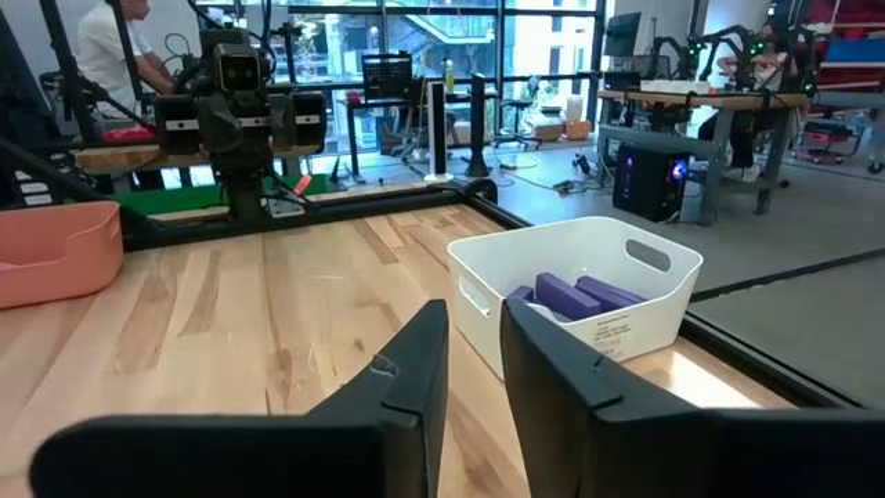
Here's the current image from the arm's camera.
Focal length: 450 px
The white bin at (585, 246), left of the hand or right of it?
Right.
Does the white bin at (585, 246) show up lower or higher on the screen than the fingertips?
Higher.
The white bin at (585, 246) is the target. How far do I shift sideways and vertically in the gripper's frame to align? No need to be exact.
Right: 14 cm, down: 11 cm.
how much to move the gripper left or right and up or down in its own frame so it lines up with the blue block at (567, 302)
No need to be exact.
Right: 10 cm, down: 13 cm.
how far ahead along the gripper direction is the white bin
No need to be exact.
36 cm.
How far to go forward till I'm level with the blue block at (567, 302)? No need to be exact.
26 cm.
